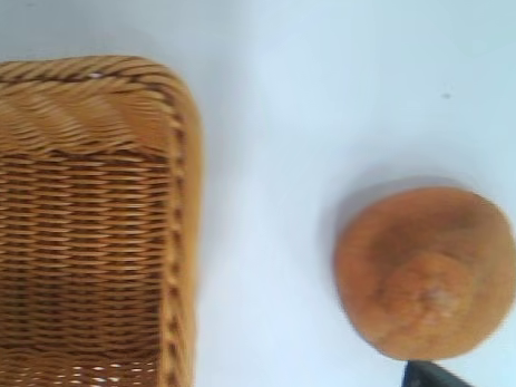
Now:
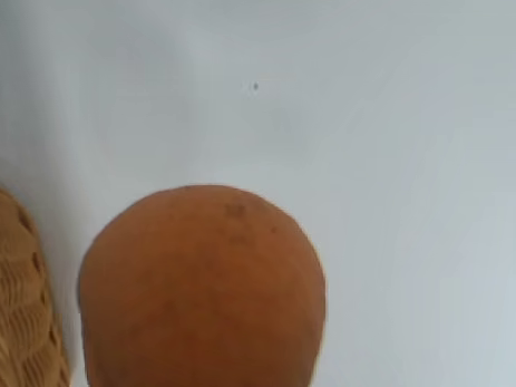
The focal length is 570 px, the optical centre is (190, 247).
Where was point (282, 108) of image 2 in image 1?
[455, 117]
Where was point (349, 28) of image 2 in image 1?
out of view
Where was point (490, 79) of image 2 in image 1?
out of view
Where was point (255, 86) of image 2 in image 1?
[434, 93]
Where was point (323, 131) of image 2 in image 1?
[490, 144]
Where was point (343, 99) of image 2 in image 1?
[515, 120]
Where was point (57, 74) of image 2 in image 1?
[242, 47]
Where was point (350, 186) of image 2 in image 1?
[505, 199]
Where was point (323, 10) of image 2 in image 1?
out of view
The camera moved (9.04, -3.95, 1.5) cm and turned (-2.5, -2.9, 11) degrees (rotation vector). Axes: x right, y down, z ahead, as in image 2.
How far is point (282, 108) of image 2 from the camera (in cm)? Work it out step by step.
Same point in image 1: (455, 117)
Lens distortion: small
Without the rotation = (455, 117) rotated by (2.5, 2.9, -11) degrees = (461, 34)
Disparity in x = 461 − 282 = 179 px
Pixels from centre = 461 − 190 = 271 px
Depth = (focal length × move right − pixels from centre × move ahead) / disparity = (570 × 9.04 − 271 × 1.5) / 179 = (5152.8 − 406.5) / 179 = 4746.3 / 179 = 26.5 cm
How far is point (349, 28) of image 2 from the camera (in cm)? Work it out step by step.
Same point in image 1: out of view, so can't triangulate
Depth ≈ 25.8 cm
